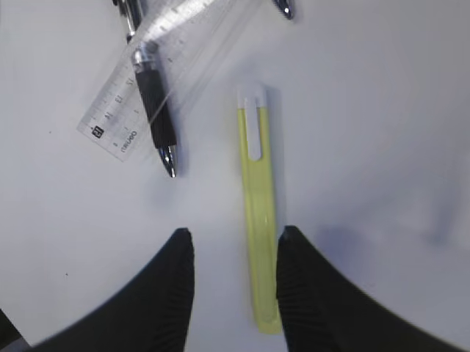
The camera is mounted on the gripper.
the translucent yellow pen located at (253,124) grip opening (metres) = 0.014
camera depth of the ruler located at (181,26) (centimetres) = 17.2
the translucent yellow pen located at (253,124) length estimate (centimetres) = 12.7
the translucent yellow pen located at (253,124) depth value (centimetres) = 17.0
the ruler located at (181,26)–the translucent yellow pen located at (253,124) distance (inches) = 2.3
